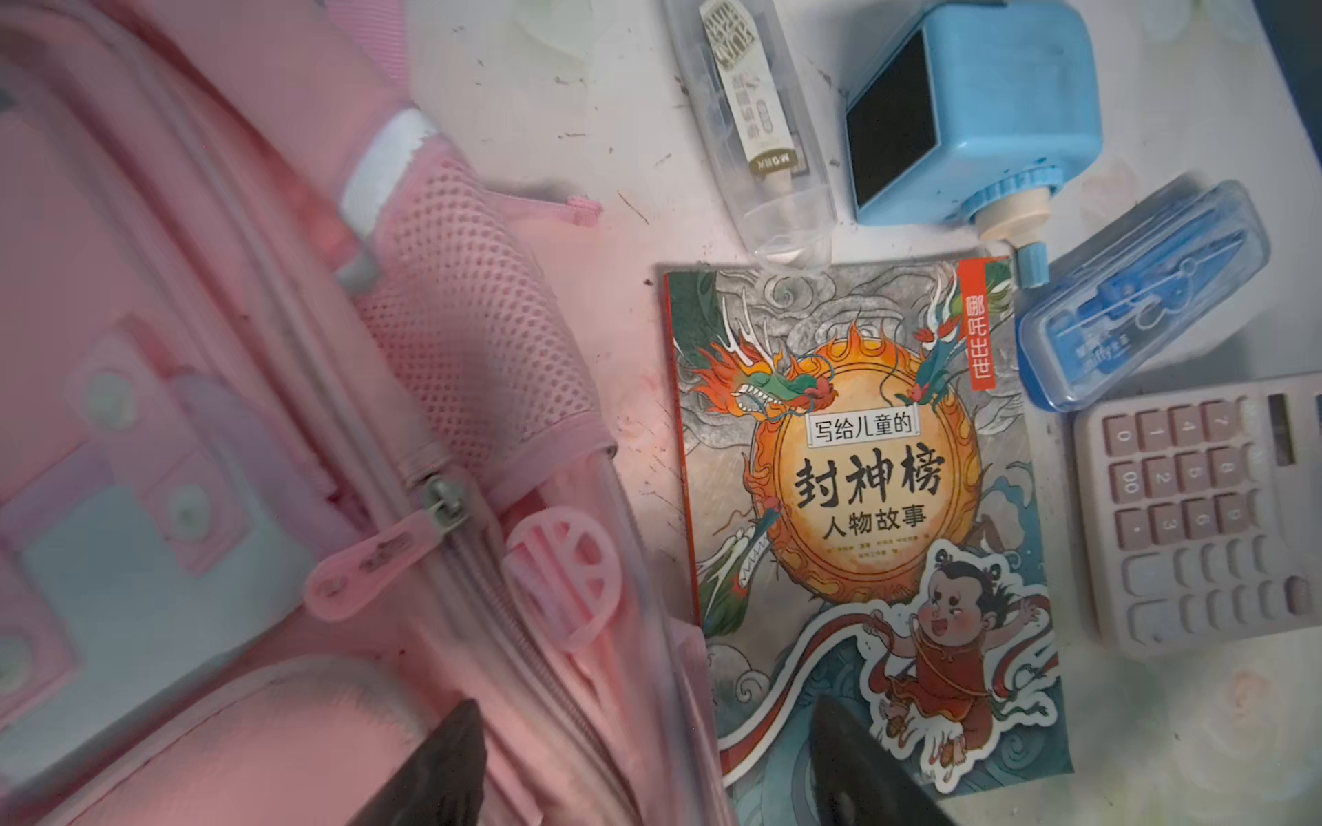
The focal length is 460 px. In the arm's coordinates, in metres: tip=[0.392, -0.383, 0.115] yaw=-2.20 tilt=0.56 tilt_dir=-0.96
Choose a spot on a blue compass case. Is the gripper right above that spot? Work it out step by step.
Blue compass case: at (1144, 301)
Going straight down, the gripper lands at: (589, 595)
Gap right in the picture ≈ 0.277 m
Gap up in the picture ≈ 0.129 m
Picture right, in the arm's axes = (cos(yaw), sin(yaw)) = (cos(-2.20), sin(-2.20)) = (-0.589, -0.808)
Picture up, in the arm's axes = (-sin(yaw), cos(yaw)) = (0.808, -0.589)
Move = gap right × picture right + gap up × picture up = 0.277 × (-0.589, -0.808) + 0.129 × (0.808, -0.589) = (-0.059, -0.300) m
New position = tip + move = (0.392, -0.383) + (-0.059, -0.300) = (0.333, -0.683) m
Length of the move = √((-0.059)² + (-0.300)²) = 0.306 m
Lined up (within 0.02 m)? 0.306 ≥ 0.02, so no
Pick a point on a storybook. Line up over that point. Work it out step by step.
Storybook: at (858, 500)
Going straight down, the gripper lands at: (589, 595)
Gap right in the picture ≈ 0.127 m
Gap up in the picture ≈ 0.035 m
Picture right, in the arm's axes = (cos(yaw), sin(yaw)) = (cos(-2.20), sin(-2.20)) = (-0.589, -0.808)
Picture up, in the arm's axes = (-sin(yaw), cos(yaw)) = (0.808, -0.589)
Move = gap right × picture right + gap up × picture up = 0.127 × (-0.589, -0.808) + 0.035 × (0.808, -0.589) = (-0.047, -0.123) m
New position = tip + move = (0.392, -0.383) + (-0.047, -0.123) = (0.345, -0.506) m
Length of the move = √((-0.047)² + (-0.123)²) = 0.132 m
Lined up before moving (within 0.02 m)? 0.132 ≥ 0.02, so no
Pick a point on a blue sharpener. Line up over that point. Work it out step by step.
Blue sharpener: at (973, 115)
Going straight down, the gripper lands at: (589, 595)
Gap right in the picture ≈ 0.132 m
Gap up in the picture ≈ 0.168 m
Picture right, in the arm's axes = (cos(yaw), sin(yaw)) = (cos(-2.20), sin(-2.20)) = (-0.589, -0.808)
Picture up, in the arm's axes = (-sin(yaw), cos(yaw)) = (0.808, -0.589)
Move = gap right × picture right + gap up × picture up = 0.132 × (-0.589, -0.808) + 0.168 × (0.808, -0.589) = (0.058, -0.206) m
New position = tip + move = (0.392, -0.383) + (0.058, -0.206) = (0.450, -0.589) m
Length of the move = √(0.058² + (-0.206)²) = 0.214 m
Lined up before moving (within 0.02 m)? 0.214 ≥ 0.02, so no
